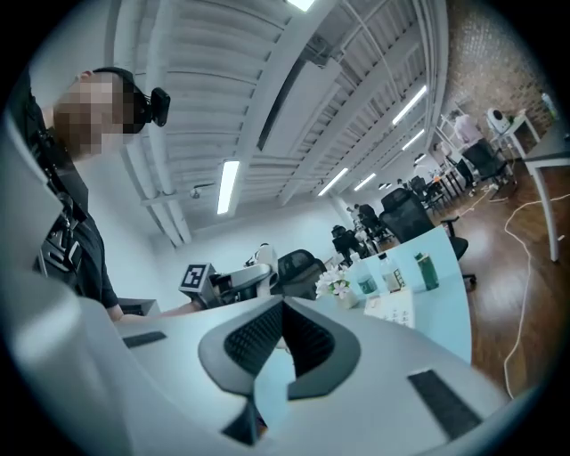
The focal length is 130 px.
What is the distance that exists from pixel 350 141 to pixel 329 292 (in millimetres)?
4125

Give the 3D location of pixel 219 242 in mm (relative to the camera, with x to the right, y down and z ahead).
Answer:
(-1485, 357, 2854)

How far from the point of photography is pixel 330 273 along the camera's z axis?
572 mm

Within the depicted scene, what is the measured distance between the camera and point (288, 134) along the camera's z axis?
5.962 ft

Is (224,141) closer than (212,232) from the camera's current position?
Yes

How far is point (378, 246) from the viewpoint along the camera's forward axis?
9.589 ft

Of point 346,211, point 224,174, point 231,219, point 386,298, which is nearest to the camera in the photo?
point 386,298

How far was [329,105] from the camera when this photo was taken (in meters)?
1.900

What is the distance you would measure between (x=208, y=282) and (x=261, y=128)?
1953 millimetres

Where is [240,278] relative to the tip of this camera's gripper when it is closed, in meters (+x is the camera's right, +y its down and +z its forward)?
(-0.072, 0.038, 0.118)

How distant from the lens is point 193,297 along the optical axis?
0.209 metres

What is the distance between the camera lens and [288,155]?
2.252 meters

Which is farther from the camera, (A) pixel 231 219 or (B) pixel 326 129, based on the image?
(A) pixel 231 219

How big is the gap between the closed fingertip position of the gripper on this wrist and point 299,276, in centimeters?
90.8

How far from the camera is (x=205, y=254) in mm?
2634

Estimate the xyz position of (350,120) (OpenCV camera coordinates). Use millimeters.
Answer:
(1253, -2051, 2058)

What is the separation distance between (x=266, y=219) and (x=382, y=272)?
10.889 ft

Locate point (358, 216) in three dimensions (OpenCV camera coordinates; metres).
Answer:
(2.215, -0.304, 3.801)

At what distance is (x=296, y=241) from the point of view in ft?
11.826

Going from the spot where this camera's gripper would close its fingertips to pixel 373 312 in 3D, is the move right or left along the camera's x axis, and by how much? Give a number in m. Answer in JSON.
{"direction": "right", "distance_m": 0.277}

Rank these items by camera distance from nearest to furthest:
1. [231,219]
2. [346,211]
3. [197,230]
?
[197,230] → [231,219] → [346,211]

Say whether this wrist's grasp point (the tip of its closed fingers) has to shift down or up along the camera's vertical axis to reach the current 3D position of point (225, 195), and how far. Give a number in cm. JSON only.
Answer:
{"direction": "up", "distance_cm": 54.8}

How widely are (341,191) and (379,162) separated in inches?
76.45

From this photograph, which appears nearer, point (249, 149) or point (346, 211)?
point (249, 149)

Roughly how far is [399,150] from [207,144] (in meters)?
6.000

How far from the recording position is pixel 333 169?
4.206m

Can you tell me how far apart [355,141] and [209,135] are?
3804 millimetres
